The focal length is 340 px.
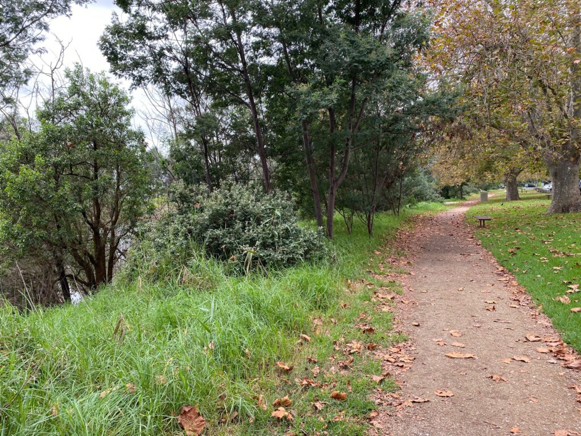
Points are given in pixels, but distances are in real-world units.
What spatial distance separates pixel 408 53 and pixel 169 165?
34.1 feet

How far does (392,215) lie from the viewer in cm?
1738

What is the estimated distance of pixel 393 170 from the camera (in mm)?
13828

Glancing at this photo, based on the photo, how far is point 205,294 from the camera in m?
4.46

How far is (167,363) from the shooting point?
9.26 ft

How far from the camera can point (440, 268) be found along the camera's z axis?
25.2ft

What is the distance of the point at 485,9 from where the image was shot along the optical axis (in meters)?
9.42

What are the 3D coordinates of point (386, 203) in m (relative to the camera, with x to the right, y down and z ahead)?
(4.72, -0.71, 16.83)

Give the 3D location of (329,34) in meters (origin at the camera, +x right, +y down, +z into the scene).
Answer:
(0.93, -4.32, 8.09)

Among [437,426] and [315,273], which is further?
[315,273]

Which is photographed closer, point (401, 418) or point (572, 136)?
point (401, 418)

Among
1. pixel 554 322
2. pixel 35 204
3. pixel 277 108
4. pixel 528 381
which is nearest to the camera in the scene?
pixel 528 381

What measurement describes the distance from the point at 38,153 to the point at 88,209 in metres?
1.96

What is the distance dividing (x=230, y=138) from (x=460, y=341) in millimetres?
9833

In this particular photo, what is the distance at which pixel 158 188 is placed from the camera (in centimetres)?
1114

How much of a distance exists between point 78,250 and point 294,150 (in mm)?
7177

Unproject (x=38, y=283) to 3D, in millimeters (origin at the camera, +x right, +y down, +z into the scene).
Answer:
(-7031, 1815, 9578)

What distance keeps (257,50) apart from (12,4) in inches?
289

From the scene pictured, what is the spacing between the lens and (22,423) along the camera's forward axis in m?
2.18

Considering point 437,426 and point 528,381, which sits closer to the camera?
point 437,426

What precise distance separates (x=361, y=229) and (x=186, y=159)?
270 inches

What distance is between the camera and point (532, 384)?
3121 mm

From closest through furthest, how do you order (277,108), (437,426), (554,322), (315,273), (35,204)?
1. (437,426)
2. (554,322)
3. (315,273)
4. (35,204)
5. (277,108)
